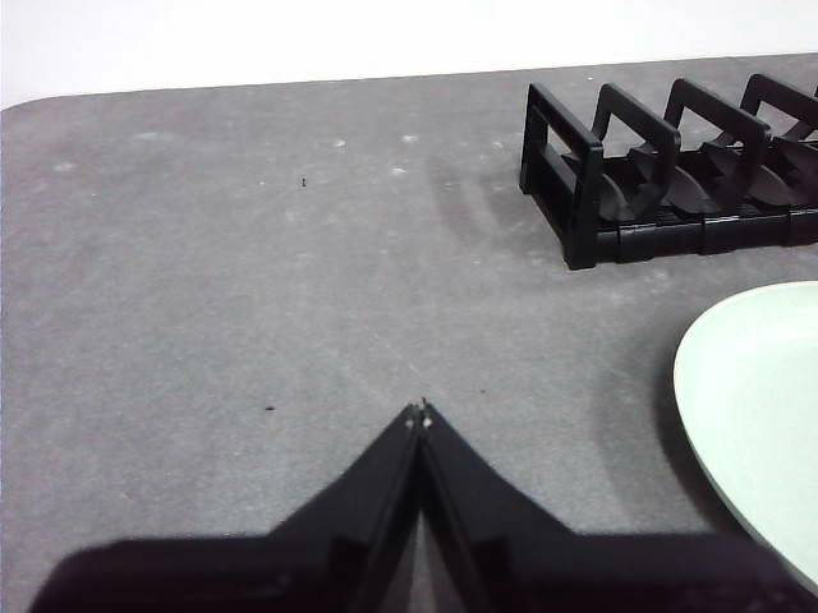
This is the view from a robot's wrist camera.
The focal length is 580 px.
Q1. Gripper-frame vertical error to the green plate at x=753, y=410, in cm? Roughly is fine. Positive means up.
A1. -6

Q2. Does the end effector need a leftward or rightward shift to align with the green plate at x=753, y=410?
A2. right

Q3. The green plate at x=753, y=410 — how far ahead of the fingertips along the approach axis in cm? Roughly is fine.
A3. 11

